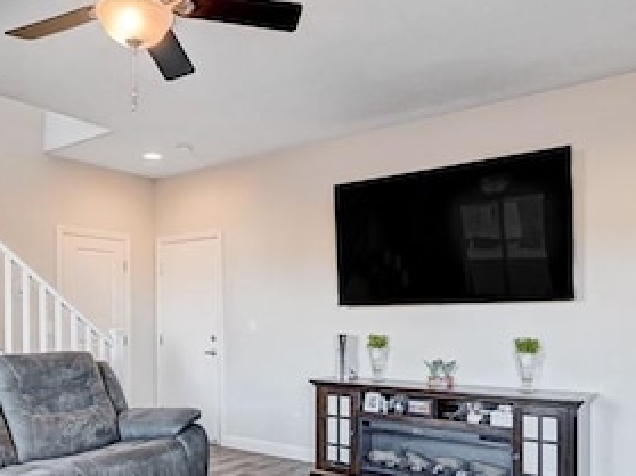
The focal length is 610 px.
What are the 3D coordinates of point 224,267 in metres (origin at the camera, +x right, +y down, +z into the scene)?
(-0.90, 0.30, 5.69)

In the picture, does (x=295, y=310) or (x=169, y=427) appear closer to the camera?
(x=169, y=427)

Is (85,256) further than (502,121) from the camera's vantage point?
Yes

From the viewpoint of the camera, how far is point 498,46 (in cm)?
359

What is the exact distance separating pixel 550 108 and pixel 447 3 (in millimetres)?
1512

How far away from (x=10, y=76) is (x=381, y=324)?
10.1ft

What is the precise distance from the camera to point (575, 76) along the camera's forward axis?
406 centimetres

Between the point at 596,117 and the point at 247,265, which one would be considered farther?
the point at 247,265

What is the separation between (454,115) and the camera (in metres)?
4.63

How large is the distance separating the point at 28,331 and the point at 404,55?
3.00 m

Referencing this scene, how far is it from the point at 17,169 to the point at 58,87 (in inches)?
61.5

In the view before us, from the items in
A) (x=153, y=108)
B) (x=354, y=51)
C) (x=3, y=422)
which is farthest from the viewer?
(x=153, y=108)

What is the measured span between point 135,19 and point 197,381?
424 cm

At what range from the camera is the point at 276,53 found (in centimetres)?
351

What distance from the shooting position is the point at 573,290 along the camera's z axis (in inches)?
160

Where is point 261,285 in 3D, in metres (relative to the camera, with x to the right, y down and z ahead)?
(-0.53, 0.45, 5.44)

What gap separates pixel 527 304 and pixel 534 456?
3.33 ft

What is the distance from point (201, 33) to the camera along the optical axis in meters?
3.25

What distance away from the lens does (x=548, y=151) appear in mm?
4188

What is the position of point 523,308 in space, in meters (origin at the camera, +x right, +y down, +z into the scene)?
(1.33, 0.50, 4.24)

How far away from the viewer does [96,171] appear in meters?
5.75

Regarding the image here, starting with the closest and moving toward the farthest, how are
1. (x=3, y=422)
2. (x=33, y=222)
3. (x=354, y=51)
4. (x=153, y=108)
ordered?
(x=3, y=422) → (x=354, y=51) → (x=153, y=108) → (x=33, y=222)

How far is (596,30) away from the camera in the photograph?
11.3 feet
